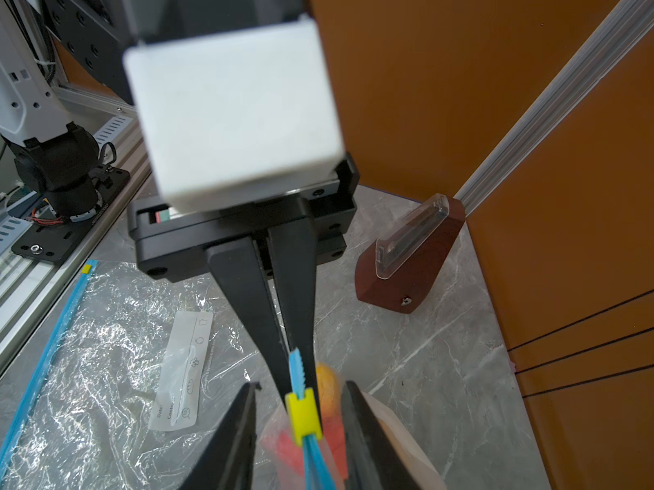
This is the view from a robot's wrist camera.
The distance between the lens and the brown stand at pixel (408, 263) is 0.424 metres.
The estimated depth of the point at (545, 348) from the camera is 0.492 metres.
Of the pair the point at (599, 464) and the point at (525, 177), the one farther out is the point at (525, 177).
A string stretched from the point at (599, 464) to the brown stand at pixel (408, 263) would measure 0.332 metres.
